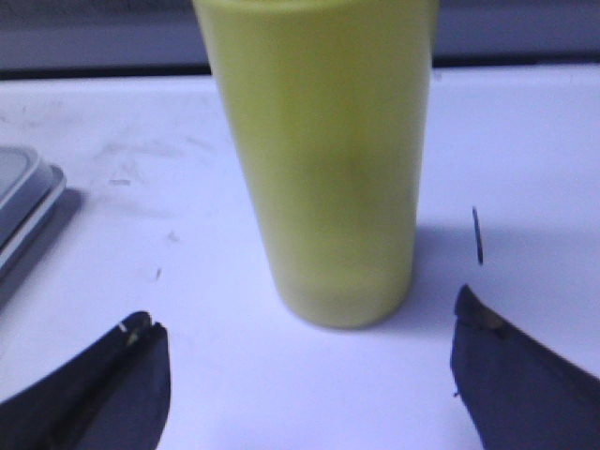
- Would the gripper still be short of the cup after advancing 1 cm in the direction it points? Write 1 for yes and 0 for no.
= 1
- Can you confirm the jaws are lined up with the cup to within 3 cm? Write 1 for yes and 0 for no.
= 0
